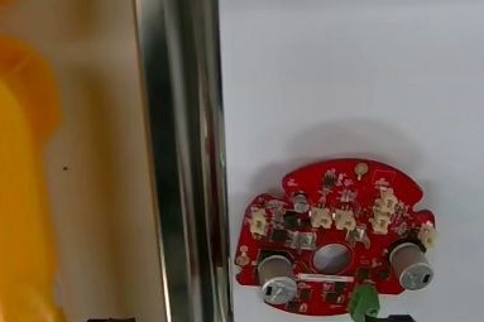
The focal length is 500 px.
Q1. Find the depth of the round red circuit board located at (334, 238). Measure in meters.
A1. Maybe 0.228 m.

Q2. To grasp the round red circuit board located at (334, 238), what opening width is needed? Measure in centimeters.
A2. Something like 9.1 cm.

